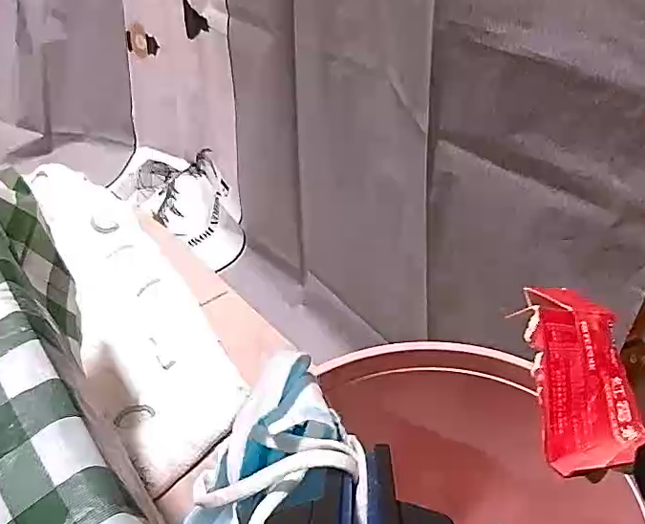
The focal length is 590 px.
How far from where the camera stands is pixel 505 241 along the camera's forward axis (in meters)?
0.361

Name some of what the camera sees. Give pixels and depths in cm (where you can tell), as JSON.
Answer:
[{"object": "white cloth", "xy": [139, 304], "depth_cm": 70.6}, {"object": "carton", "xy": [583, 400]}, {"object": "pink bin", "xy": [552, 522], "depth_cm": 33.7}, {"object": "grey curtain", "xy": [409, 24], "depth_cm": 35.0}]

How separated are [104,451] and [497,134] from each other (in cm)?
27.1

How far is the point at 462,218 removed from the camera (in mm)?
381

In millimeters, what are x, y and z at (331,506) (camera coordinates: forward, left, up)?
(96, -1, -42)

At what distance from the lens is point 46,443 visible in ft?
0.784

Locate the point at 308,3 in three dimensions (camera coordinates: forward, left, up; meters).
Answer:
(0.460, 0.014, 0.217)

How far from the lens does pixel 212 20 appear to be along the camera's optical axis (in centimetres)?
60.7

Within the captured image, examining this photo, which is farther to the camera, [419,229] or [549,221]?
[419,229]

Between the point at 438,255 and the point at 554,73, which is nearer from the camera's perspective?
the point at 554,73

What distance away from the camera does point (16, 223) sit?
43.5 centimetres

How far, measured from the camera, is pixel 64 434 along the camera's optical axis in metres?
0.243

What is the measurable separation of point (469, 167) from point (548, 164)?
5.5 centimetres

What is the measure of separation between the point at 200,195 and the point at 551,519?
642mm

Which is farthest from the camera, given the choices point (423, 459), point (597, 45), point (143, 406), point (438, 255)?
point (143, 406)

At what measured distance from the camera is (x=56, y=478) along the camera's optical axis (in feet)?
0.742

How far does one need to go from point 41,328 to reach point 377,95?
0.289 meters

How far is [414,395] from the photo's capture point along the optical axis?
34.0 cm
